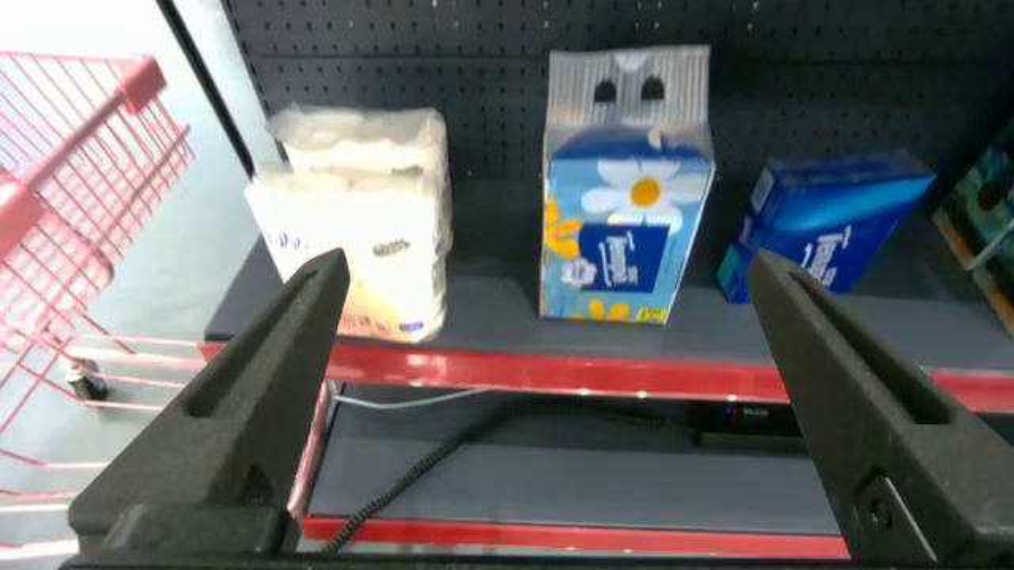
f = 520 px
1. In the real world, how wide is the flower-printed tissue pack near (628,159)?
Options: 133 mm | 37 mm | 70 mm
133 mm
